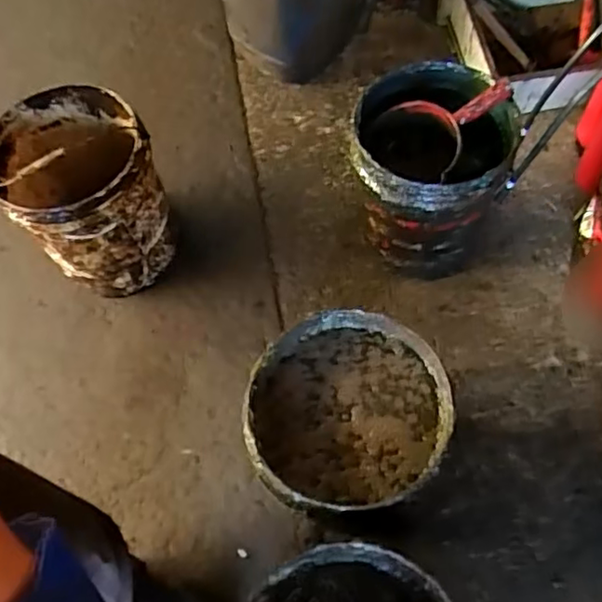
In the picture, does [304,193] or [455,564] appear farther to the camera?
[304,193]

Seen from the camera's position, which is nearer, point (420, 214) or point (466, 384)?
point (420, 214)

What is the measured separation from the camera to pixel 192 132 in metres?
1.72

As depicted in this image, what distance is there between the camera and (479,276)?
58.03 inches

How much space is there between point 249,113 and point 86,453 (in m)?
0.99

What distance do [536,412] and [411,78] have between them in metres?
0.73

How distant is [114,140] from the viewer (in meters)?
1.38

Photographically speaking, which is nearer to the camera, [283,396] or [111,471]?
[283,396]

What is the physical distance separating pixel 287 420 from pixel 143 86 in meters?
1.20

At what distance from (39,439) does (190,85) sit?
3.332 ft

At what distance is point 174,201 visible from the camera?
1672mm

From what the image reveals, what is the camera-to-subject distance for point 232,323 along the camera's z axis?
1.43 meters

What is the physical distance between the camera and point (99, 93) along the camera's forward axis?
4.371ft

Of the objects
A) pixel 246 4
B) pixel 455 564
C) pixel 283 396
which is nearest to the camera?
pixel 283 396

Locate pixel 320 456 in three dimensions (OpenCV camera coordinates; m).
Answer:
(0.029, 0.231, 0.938)

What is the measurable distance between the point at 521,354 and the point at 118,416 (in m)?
0.87

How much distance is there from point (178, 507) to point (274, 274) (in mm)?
557

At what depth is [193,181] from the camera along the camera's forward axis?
166.6cm

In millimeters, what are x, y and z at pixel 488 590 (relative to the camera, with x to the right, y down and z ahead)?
(341, 527, 1142)

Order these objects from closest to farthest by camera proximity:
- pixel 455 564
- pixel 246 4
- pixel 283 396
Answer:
pixel 283 396 < pixel 455 564 < pixel 246 4

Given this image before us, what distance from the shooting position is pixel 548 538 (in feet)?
3.88

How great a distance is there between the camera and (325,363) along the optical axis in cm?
101.1

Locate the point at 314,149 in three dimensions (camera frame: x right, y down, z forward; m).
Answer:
(0.037, -0.401, 1.659)
